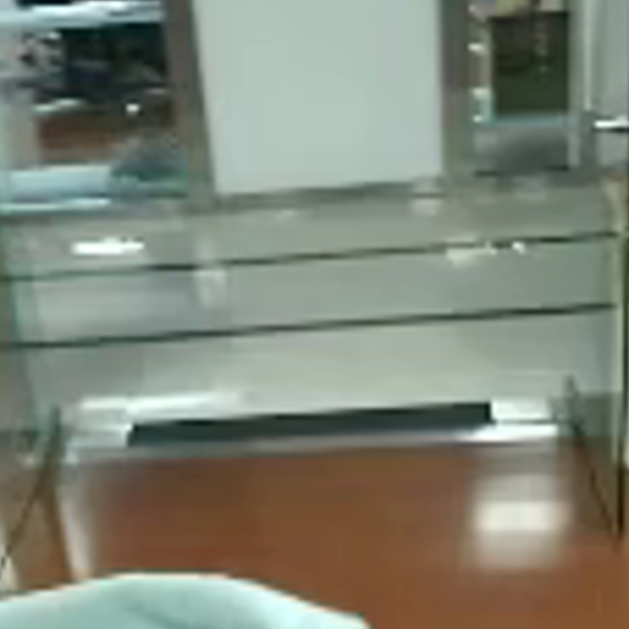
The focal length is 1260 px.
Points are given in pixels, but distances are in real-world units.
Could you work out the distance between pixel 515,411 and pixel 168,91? Just about 0.5 meters.
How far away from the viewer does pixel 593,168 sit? Around 1.3 meters.
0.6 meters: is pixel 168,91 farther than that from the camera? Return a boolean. true
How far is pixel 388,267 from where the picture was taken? 1.3 meters, roughly.
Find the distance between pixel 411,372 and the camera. Close to 1.4 meters.
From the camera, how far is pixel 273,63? I'd estimate 1.3 meters.
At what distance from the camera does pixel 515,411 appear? I'd estimate 1.4 meters.
